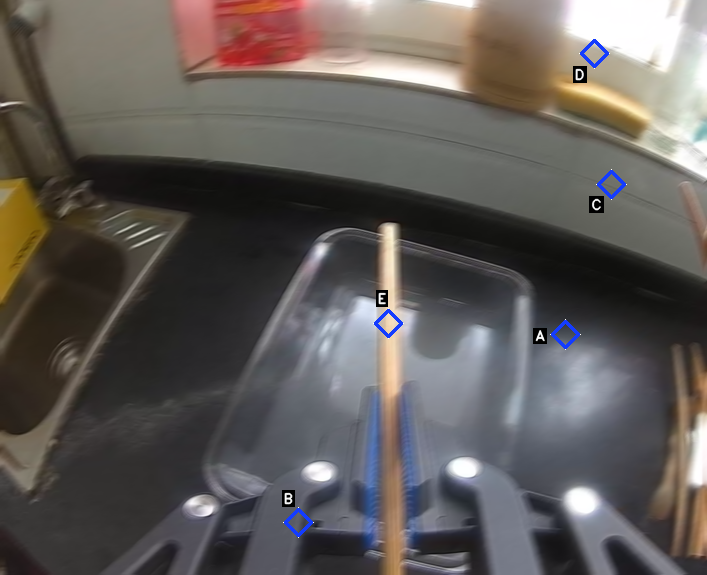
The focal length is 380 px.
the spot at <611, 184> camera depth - 0.33m
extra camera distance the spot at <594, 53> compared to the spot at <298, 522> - 0.23m
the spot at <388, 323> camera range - 0.13m
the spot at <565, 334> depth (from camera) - 0.36m
